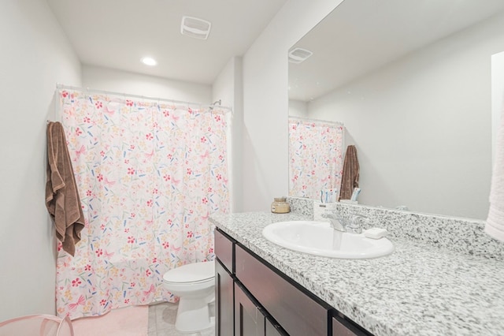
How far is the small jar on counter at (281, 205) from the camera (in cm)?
161.3
